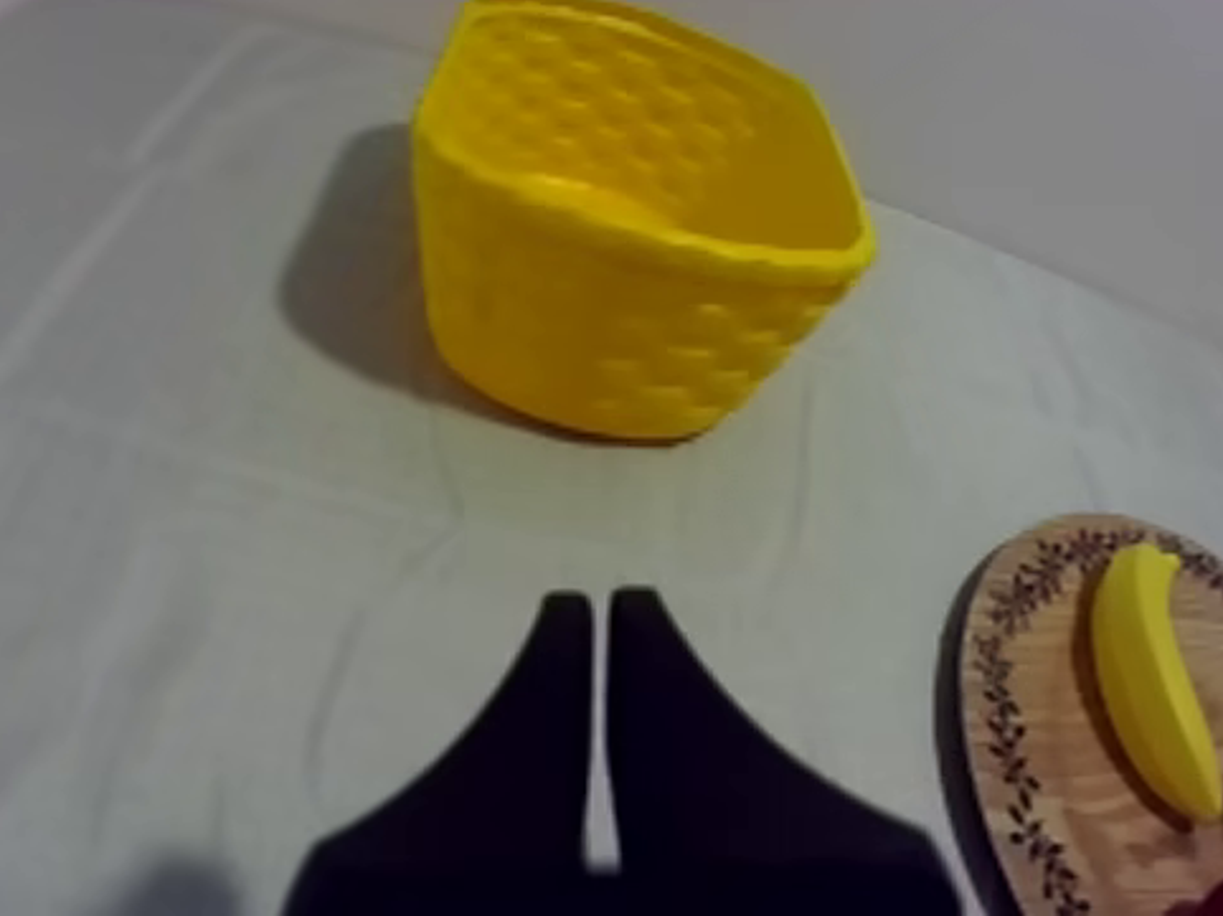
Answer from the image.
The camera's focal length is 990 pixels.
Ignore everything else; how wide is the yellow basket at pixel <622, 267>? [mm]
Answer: 175 millimetres.
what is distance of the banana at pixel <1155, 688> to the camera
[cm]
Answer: 36 centimetres.
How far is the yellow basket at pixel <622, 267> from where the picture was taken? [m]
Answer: 0.35 metres.
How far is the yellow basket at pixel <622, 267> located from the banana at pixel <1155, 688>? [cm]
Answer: 28 centimetres.
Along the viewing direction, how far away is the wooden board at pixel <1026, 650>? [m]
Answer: 0.39 metres.
